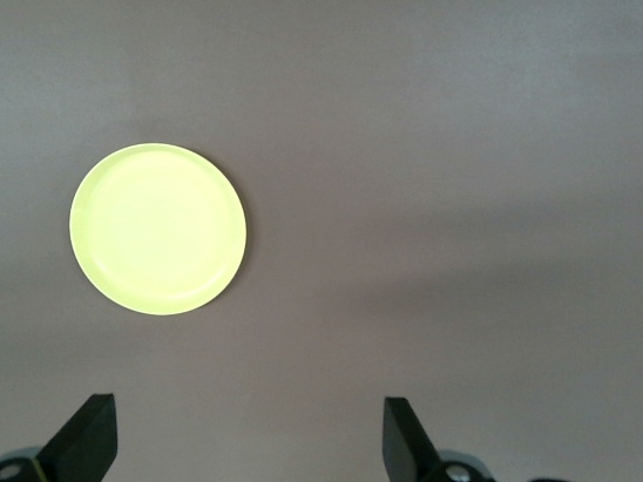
- How much should the end effector move right or left, up or down, and forward or back to get to the yellow plate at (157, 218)? (in cm) Use signs: + is left and up and forward.
= 12.3, 4.8, 33.6
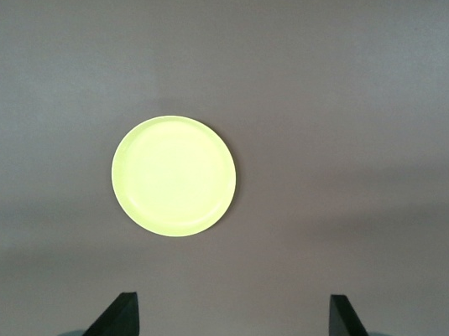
- How much should the end effector move right or left, up or down, and forward or back to get to the yellow plate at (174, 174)? (in cm) Count left and up and forward as positive.
= 11.6, 3.6, 34.4
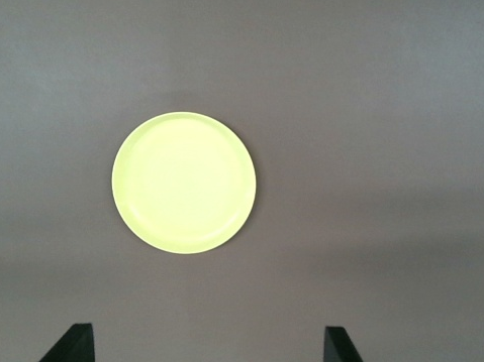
- How much should the end effector move right or left, up or down, and forward or back to get to the yellow plate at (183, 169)? (in cm) Count left and up and forward as positive.
= 5.9, 5.1, 35.9
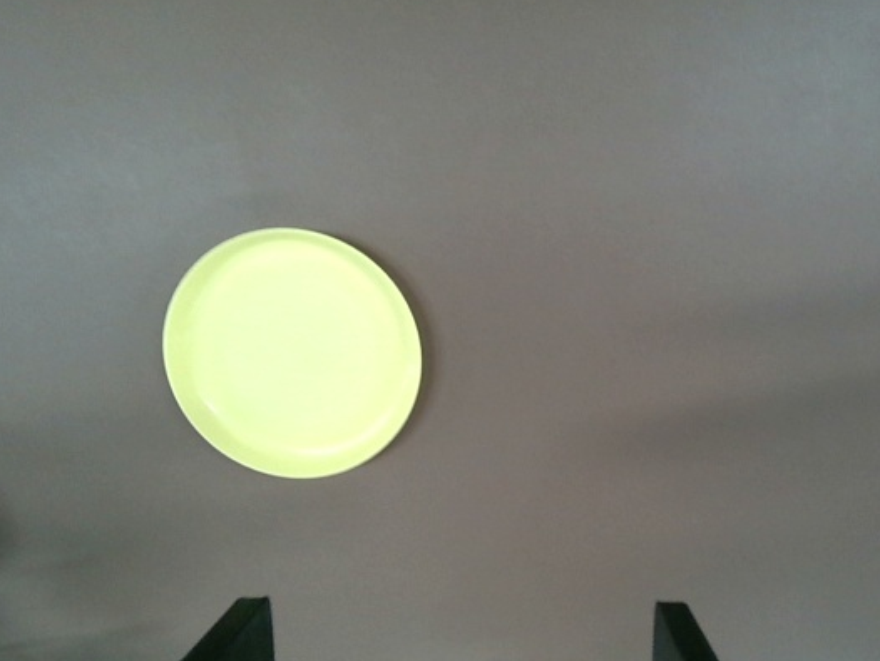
- How much should the end effector move right or left, up or down, and forward or back to get to the yellow plate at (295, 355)? (in cm) Count left and up and forward as positive.
= 14.9, 4.2, 32.8
